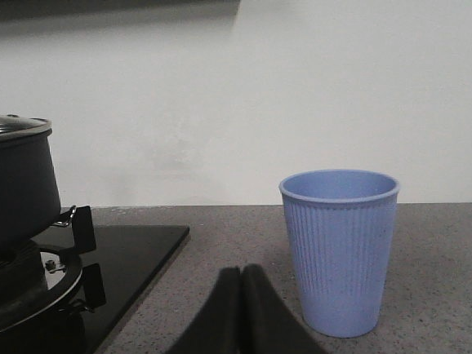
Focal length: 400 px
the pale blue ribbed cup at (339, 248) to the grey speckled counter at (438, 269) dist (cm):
17.1
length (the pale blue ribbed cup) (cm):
12.5
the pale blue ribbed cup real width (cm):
6.5
